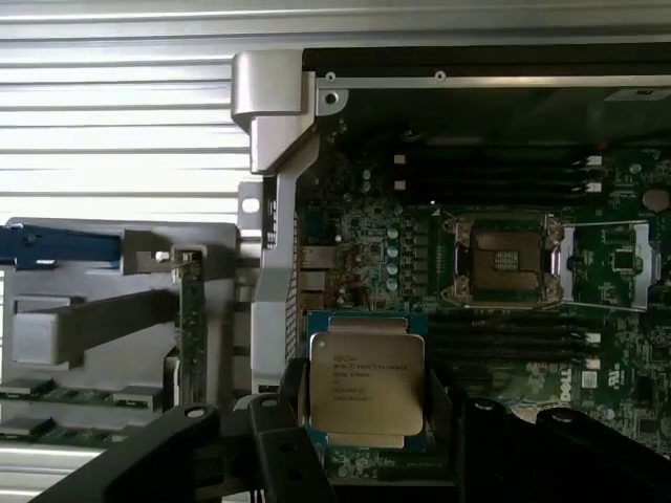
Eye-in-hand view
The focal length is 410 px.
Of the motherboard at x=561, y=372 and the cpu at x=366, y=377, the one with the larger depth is the motherboard.
